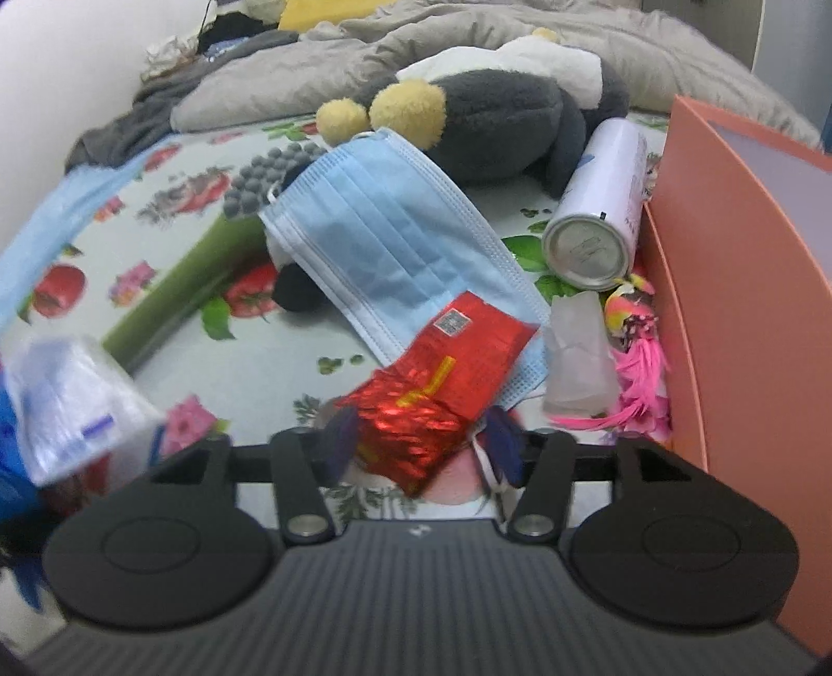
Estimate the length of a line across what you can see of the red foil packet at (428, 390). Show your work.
Actual size ≈ 10.0 cm
Endpoints: (365, 465), (498, 309)
Size in pixels = √((498 − 365)² + (465 − 309)²) = 205 px
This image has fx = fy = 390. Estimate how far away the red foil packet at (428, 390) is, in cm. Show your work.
Depth = focal length × actual size ÷ size in pixels = 390 × 10.0 ÷ 205 = 19.0 cm
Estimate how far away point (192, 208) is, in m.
0.34
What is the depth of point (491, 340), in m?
0.18
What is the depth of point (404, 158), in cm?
20.3
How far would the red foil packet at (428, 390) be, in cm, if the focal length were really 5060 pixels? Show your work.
Depth = focal length × actual size ÷ size in pixels = 5060 × 10.0 ÷ 205 = 246.8 cm
